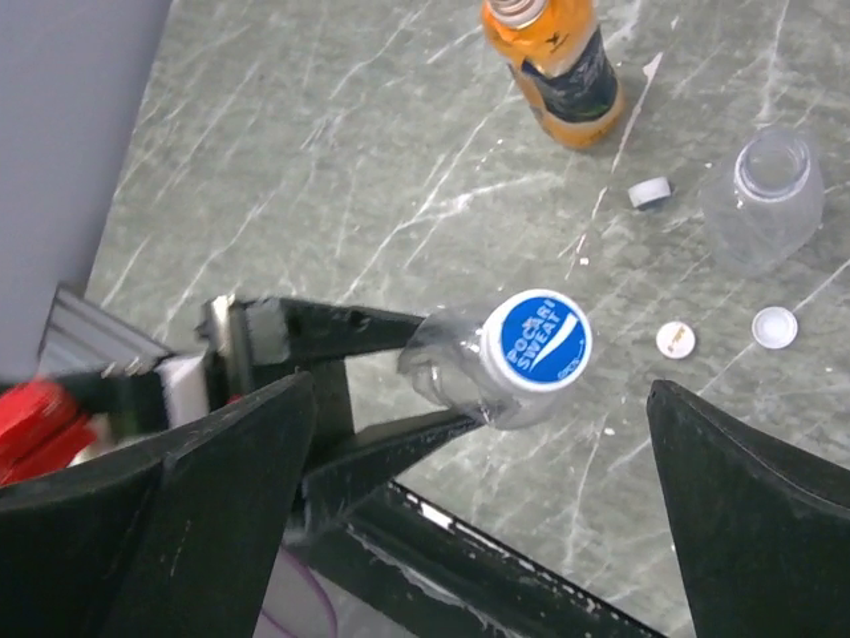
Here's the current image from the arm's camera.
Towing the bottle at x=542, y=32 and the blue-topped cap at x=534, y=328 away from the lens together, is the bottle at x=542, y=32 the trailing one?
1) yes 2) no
2)
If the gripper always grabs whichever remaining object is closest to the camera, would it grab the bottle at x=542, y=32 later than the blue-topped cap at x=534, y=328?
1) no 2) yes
2)
